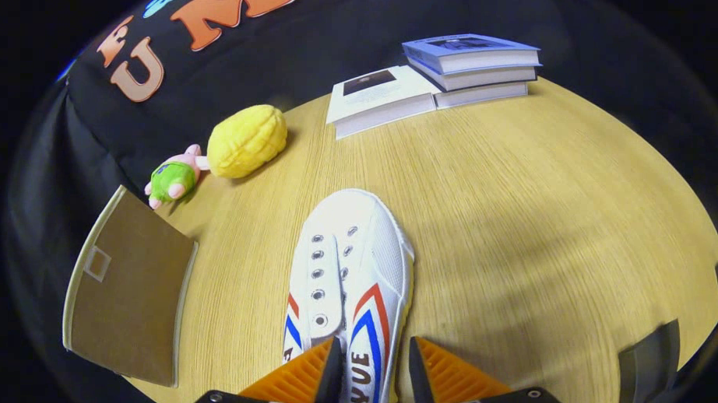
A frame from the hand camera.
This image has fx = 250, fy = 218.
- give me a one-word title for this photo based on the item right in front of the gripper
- sneaker
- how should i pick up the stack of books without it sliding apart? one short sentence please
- support it from underneath and keep the books level as you lift.
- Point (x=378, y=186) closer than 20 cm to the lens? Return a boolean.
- false
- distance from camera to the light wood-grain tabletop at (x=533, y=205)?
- about 18.1 cm
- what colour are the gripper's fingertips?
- orange and black
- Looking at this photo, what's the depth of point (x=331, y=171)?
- about 32.9 cm
